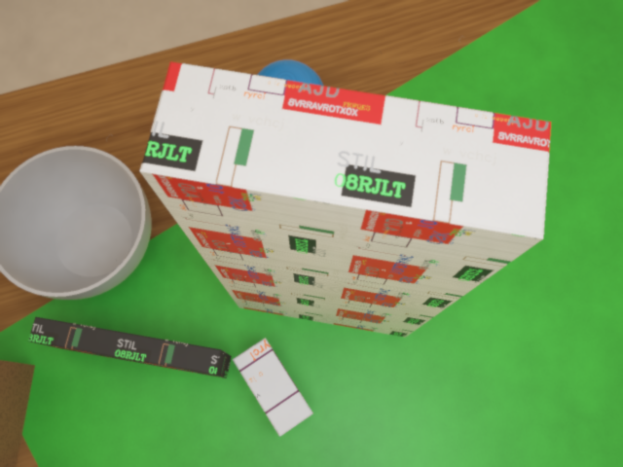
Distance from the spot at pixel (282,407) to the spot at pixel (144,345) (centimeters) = 9
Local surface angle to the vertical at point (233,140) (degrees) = 90
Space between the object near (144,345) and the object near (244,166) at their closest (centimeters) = 3
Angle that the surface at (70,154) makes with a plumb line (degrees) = 3
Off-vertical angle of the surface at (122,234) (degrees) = 90
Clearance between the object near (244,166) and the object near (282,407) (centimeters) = 2
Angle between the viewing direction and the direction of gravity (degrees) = 16
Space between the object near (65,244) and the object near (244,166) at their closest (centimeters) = 6
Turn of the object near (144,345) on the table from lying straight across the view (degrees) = 10
